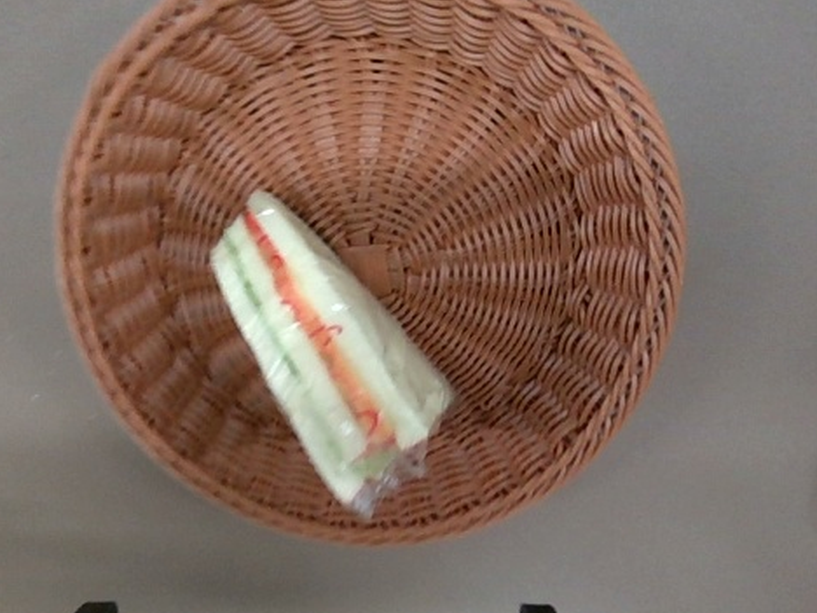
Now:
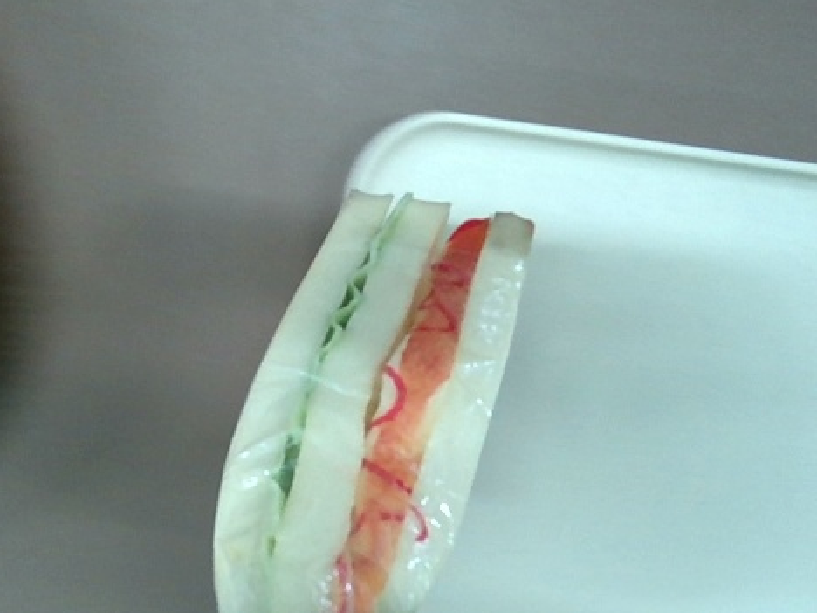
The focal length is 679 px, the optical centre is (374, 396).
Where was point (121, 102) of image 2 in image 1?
[738, 135]
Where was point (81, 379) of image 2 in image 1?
[675, 351]
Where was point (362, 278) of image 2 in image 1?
out of view
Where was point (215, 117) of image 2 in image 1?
[812, 131]
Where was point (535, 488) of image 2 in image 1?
out of view
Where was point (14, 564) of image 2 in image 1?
[596, 508]
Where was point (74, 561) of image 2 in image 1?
[645, 496]
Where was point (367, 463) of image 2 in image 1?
out of view
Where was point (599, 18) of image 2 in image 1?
out of view
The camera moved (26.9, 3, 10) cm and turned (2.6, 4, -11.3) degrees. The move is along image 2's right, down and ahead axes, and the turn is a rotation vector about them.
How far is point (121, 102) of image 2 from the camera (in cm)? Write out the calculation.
In image 1: (738, 135)
Lens distortion: small
Without the rotation = (738, 135) rotated by (-2.6, -4, 11.3) degrees = (713, 246)
Disparity in x = 713 - 121 = 592 px
Pixels from centre = 713 - 374 = 339 px
Depth = (focal length × move right - pixels from centre × move ahead) / disparity = (679 × 26.9 - 339 × 10) / 592 = (18265.1 - 3390) / 592 = 14875.1 / 592 = 25.1 cm
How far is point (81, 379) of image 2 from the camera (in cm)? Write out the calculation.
In image 1: (675, 351)
Lens distortion: small
Without the rotation = (675, 351) rotated by (-2.6, -4, 11.3) degrees = (620, 436)
Disparity in x = 620 - 81 = 539 px
Pixels from centre = 620 - 374 = 246 px
Depth = (focal length × move right - pixels from centre × move ahead) / disparity = (679 × 26.9 - 246 × 10) / 539 = (18265.1 - 2460) / 539 = 15805.1 / 539 = 29.3 cm
